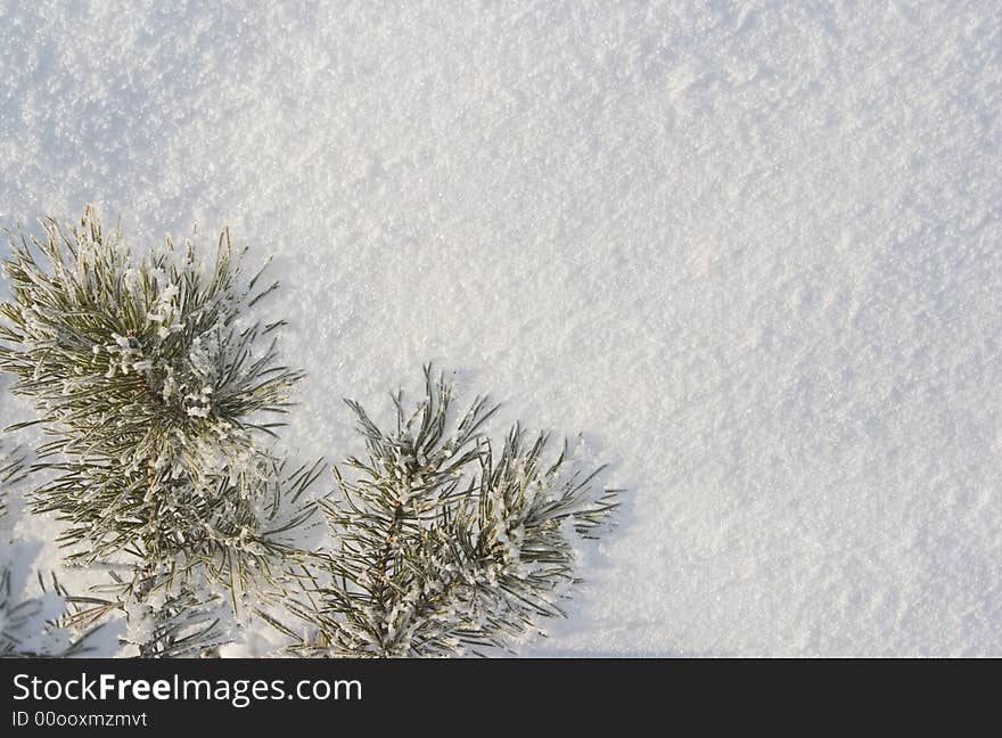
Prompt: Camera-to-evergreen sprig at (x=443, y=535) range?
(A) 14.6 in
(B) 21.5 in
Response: (B)

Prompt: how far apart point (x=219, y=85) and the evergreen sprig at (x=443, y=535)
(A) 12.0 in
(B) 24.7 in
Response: (A)

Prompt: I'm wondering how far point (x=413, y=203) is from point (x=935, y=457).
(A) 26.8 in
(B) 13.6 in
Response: (B)

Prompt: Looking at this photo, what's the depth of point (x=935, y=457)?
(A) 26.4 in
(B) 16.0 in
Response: (A)

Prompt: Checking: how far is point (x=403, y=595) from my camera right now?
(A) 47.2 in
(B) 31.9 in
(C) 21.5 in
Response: (C)

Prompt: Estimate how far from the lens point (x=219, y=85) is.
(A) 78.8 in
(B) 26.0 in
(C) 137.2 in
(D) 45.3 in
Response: (B)

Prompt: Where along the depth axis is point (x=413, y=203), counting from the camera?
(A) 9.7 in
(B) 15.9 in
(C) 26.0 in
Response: (C)

